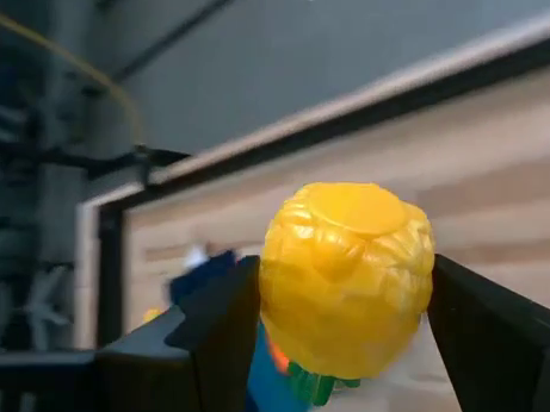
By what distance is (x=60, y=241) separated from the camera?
3.178m

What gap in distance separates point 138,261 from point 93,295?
6.28 inches

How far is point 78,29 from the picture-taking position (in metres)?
3.480

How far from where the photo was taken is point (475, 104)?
30.7cm

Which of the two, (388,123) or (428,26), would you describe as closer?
(388,123)

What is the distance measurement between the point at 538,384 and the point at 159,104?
8.290ft

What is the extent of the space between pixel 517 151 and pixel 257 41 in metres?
1.742

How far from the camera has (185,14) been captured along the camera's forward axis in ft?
7.654

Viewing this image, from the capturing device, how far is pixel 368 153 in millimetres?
374

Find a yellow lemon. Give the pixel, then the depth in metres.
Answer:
(346, 276), 0.083 metres

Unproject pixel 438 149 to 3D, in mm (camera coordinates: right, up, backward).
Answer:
(142, 49, -326)

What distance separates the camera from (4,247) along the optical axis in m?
3.487

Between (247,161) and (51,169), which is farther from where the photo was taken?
(51,169)

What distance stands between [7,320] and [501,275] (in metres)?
3.379

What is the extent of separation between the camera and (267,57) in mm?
1769

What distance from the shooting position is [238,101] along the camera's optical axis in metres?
1.876

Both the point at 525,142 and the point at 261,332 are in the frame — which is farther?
the point at 261,332

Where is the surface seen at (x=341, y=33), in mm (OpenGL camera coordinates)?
(263, 675, -1494)
